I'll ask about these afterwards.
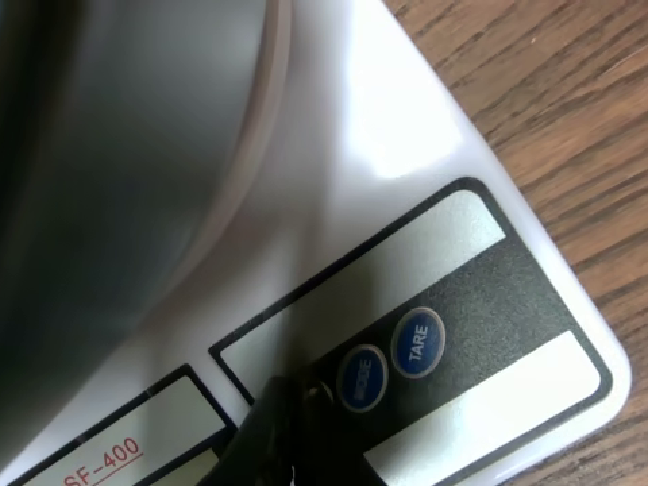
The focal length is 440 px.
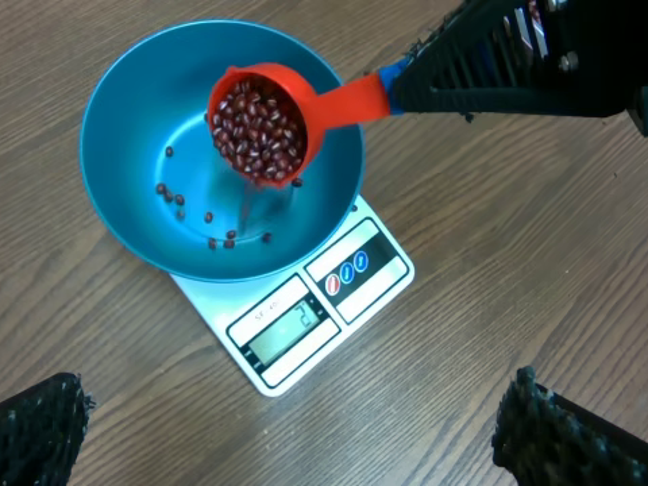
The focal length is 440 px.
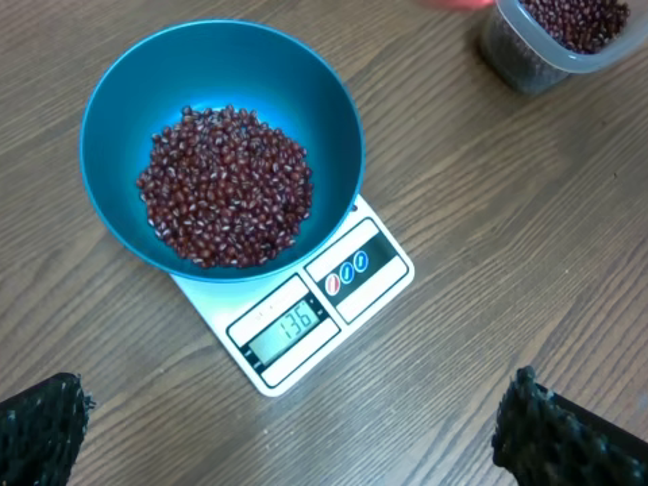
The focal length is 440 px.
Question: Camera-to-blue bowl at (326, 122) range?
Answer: 30.5 cm.

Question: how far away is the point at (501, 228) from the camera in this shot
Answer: 39.0 cm.

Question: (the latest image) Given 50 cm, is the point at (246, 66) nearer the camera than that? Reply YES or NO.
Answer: YES.

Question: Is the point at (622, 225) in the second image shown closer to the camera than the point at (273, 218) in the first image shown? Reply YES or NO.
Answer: NO.

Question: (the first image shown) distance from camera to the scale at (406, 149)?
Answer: 9.0 cm.

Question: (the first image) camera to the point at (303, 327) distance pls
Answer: 9.5 cm.

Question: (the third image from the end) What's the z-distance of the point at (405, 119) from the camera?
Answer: 9.0 cm.

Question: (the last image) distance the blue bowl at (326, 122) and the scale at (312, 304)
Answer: 13.1 cm.

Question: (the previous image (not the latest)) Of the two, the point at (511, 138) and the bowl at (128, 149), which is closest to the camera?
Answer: The bowl at (128, 149).

